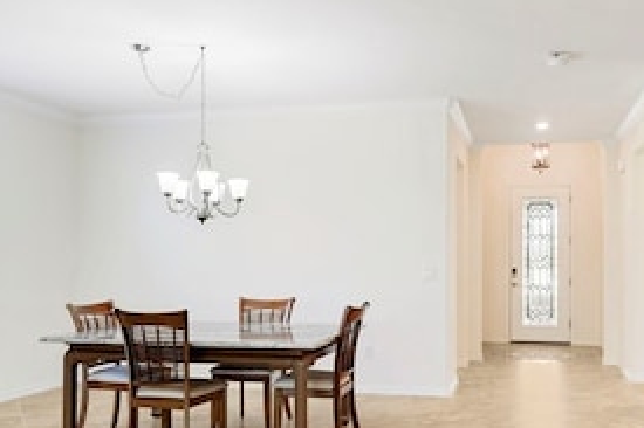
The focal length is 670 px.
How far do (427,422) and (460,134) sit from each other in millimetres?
3219

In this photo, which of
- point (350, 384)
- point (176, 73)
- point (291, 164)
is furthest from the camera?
point (291, 164)

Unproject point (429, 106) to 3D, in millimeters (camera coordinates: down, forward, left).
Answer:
(-955, 6085, -1001)

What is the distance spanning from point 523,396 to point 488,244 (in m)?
4.26

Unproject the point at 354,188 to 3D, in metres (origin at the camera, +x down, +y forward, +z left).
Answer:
(-0.22, 6.32, -0.34)

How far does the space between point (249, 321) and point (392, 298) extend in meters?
1.51

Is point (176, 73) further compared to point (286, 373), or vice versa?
point (176, 73)

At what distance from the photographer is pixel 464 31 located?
14.0ft

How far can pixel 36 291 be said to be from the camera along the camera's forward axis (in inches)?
261

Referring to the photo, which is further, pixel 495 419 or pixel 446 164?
pixel 446 164

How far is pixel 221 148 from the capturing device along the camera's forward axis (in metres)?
6.81

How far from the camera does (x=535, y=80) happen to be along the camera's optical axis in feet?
17.5

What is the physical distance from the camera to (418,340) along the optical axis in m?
5.97

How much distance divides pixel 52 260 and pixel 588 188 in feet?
23.2

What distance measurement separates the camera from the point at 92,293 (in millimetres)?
7110

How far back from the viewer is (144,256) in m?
7.02

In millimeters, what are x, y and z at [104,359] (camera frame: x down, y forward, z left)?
(930, 4376, 1341)

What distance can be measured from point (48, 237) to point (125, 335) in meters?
3.19

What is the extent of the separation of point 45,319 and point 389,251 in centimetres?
334

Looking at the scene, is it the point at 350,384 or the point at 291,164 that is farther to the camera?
the point at 291,164

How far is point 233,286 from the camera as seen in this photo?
6685 millimetres

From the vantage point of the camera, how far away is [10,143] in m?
6.44

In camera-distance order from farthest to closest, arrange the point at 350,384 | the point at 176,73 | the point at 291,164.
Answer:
the point at 291,164 > the point at 176,73 > the point at 350,384
